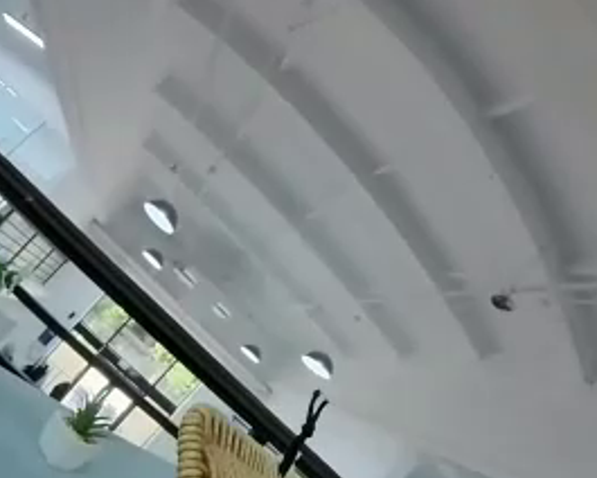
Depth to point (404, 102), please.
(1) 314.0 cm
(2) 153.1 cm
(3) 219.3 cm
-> (1) 314.0 cm
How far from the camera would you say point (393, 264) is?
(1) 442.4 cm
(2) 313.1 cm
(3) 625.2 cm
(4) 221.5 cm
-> (1) 442.4 cm
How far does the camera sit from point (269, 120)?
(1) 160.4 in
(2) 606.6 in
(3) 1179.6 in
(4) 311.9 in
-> (1) 160.4 in
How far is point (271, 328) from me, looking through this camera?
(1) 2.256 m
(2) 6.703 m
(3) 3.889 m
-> (2) 6.703 m
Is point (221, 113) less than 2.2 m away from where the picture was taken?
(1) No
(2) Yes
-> (1) No
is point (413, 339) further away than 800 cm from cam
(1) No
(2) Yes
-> (1) No
